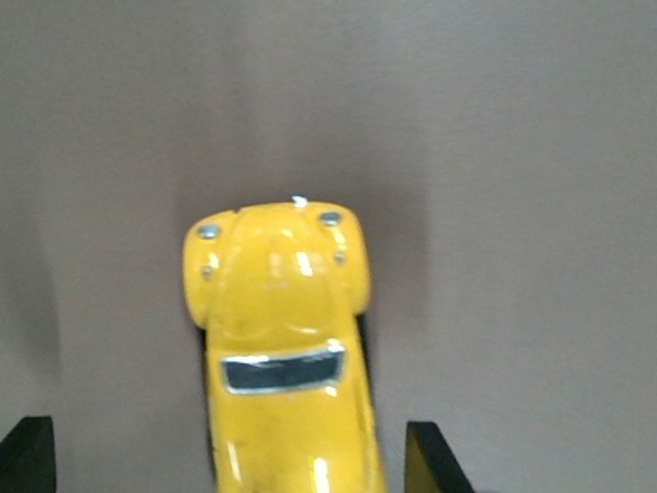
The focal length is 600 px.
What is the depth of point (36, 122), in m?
0.168
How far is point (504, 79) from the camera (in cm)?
16.5
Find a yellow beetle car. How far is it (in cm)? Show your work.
Location: (275, 274)
Opposite edges: (209, 405), (367, 381)
Size in the image = √((367 - 209)² + (405 - 381)²) = 160 px
Real size ≈ 4.0 cm
Depth = focal length × real size / size in the image = 600 × 4.0 / 160 = 15.0 cm
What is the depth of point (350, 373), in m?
0.147
